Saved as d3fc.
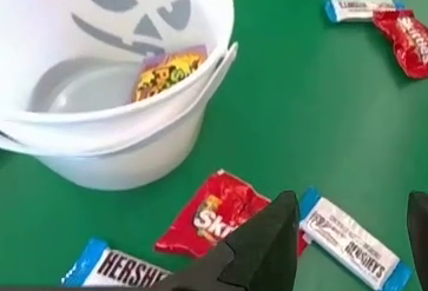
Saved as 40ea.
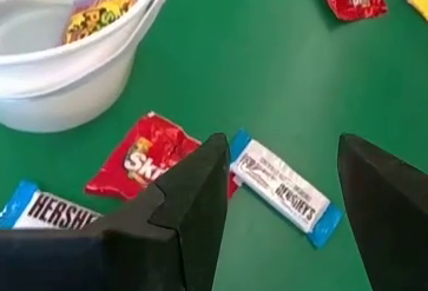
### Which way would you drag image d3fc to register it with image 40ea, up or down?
Up.

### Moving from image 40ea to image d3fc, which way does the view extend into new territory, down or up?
Up.

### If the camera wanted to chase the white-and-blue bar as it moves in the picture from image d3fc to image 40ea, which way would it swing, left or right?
Left.

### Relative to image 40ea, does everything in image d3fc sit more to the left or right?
Right.

